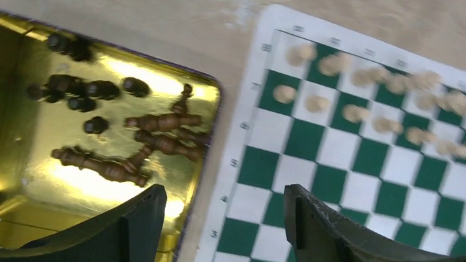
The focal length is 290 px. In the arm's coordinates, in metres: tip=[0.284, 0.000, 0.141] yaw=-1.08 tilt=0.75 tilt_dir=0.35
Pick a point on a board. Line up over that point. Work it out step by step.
Board: at (430, 199)
Going straight down, the gripper lands at: (215, 156)
Gap right in the picture ~ 0.231 m
Gap up in the picture ~ -0.049 m
Picture right, in the arm's axes = (cos(yaw), sin(yaw)) = (cos(-1.08), sin(-1.08)) = (0.471, -0.882)
Picture up, in the arm's axes = (-sin(yaw), cos(yaw)) = (0.882, 0.471)
Move = gap right * picture right + gap up * picture up = 0.231 * (0.471, -0.882) + (-0.049) * (0.882, 0.471) = (0.066, -0.227) m
Target = tip + move = (0.284, 0.000) + (0.066, -0.227) = (0.350, -0.227) m
Length of the move = sqrt(0.066**2 + (-0.227)**2) = 0.236 m
Lined up before the move (within 0.02 m)? 0.236 >= 0.02, so no
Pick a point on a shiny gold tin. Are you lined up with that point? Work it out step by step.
Shiny gold tin: at (24, 196)
Going straight down, the gripper lands at: (215, 156)
Gap right in the picture ~ -0.169 m
Gap up in the picture ~ -0.034 m
Picture right, in the arm's axes = (cos(yaw), sin(yaw)) = (cos(-1.08), sin(-1.08)) = (0.471, -0.882)
Picture up, in the arm's axes = (-sin(yaw), cos(yaw)) = (0.882, 0.471)
Move = gap right * picture right + gap up * picture up = -0.169 * (0.471, -0.882) + (-0.034) * (0.882, 0.471) = (-0.110, 0.133) m
Target = tip + move = (0.284, 0.000) + (-0.110, 0.133) = (0.174, 0.133) m
Length of the move = sqrt((-0.110)**2 + 0.133**2) = 0.173 m
Lined up (within 0.02 m)? 0.173 >= 0.02, so no
